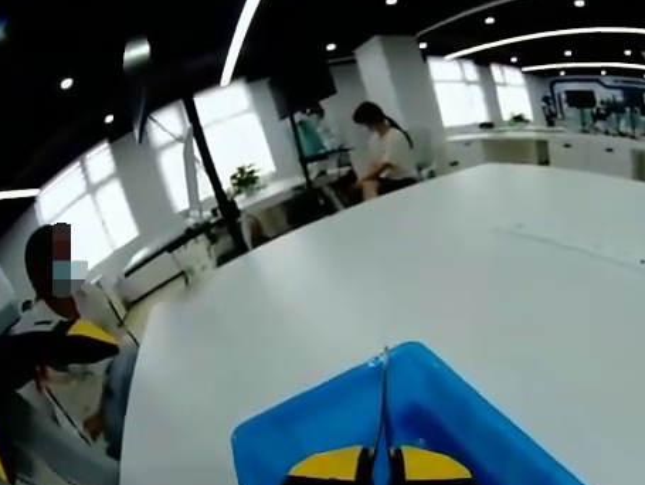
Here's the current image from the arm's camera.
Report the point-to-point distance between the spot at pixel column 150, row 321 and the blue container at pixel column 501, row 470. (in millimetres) roughly 617 mm
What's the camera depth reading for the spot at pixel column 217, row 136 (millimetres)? 3810 mm or so.
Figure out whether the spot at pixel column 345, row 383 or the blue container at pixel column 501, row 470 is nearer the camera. Going with the blue container at pixel column 501, row 470.
